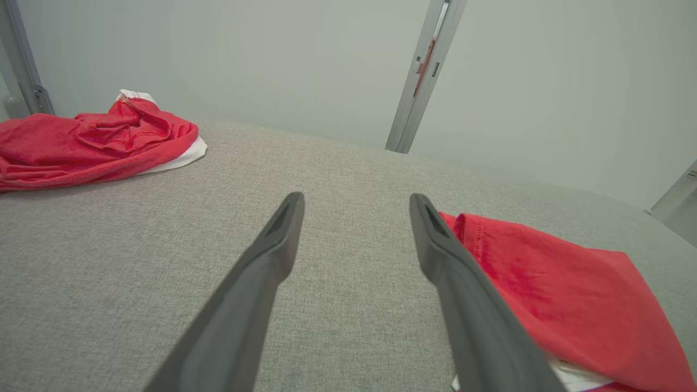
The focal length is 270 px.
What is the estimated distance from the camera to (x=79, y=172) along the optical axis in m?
0.23

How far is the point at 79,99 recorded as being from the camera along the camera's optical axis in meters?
0.71

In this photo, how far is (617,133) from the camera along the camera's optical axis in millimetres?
759

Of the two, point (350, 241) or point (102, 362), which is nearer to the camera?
point (102, 362)

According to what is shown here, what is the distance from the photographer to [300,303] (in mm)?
198

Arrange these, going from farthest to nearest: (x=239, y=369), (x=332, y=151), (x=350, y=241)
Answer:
(x=332, y=151) → (x=350, y=241) → (x=239, y=369)

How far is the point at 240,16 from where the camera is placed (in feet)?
1.99

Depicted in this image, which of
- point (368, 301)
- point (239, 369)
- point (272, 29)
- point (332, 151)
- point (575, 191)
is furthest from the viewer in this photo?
point (272, 29)

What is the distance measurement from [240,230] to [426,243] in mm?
200

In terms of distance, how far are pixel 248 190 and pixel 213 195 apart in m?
0.03

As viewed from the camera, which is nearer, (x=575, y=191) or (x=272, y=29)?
(x=575, y=191)

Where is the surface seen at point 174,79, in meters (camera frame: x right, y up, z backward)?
(-0.454, 0.283, -0.681)

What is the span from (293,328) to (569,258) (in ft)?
0.79

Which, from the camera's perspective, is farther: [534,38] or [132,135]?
[534,38]

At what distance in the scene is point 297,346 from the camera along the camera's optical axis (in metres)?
0.17

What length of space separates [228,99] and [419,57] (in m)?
0.51

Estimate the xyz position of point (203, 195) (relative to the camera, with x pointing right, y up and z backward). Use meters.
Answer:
(-0.147, -0.008, -0.268)

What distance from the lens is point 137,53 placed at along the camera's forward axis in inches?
25.43

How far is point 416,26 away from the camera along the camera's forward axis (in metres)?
0.62

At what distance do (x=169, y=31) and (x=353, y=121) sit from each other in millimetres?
502

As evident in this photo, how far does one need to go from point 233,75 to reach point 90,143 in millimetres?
491

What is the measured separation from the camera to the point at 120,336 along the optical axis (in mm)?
157

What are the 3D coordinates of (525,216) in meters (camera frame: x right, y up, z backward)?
(0.249, -0.041, -0.366)
